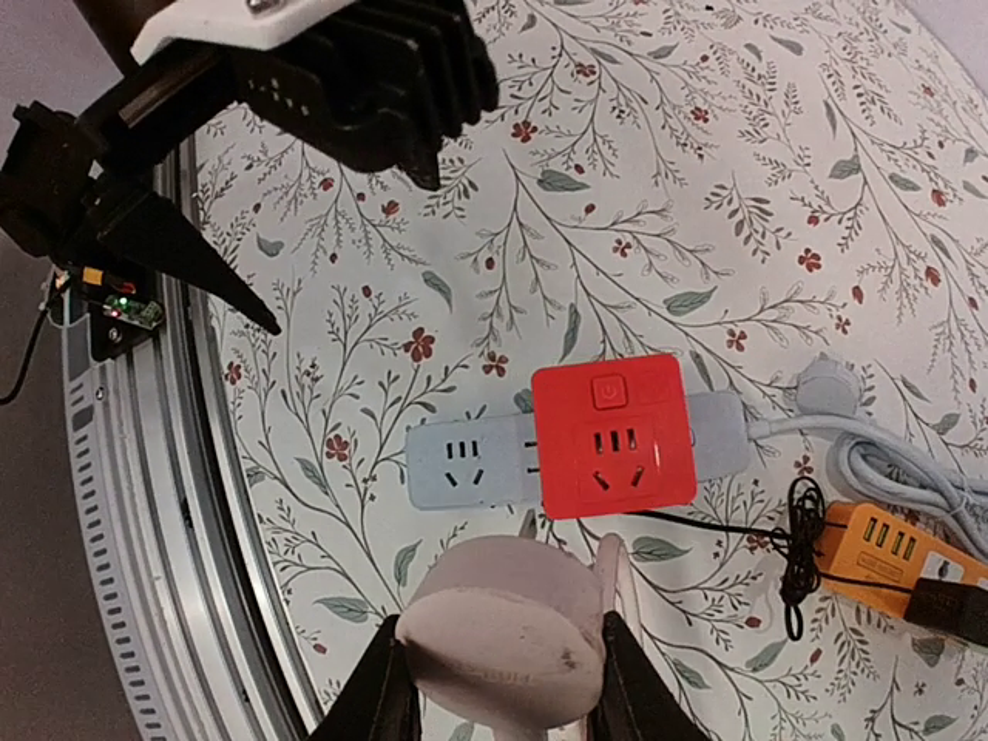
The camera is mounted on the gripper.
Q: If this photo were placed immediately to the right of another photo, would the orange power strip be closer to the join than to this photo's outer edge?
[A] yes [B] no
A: [B] no
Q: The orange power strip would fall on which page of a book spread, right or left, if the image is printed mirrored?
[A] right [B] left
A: [B] left
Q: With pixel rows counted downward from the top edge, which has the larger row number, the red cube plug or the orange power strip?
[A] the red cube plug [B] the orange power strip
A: [B] the orange power strip
